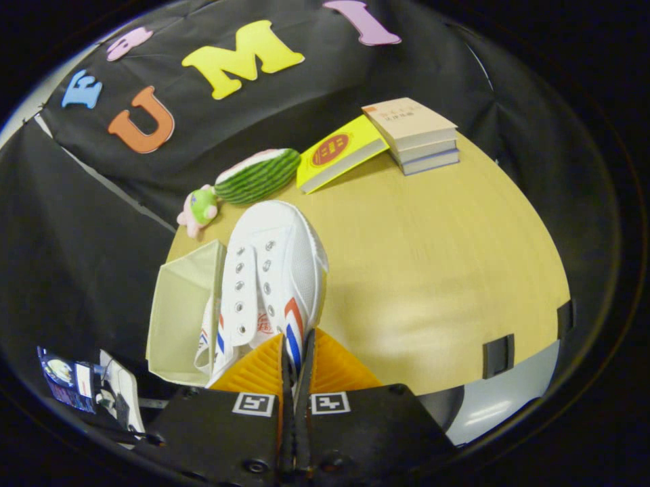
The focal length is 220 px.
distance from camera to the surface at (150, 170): 26.5 in
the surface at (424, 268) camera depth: 13.9 in
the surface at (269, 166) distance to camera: 22.1 in
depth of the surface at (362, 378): 3.3 in
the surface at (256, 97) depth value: 21.4 in
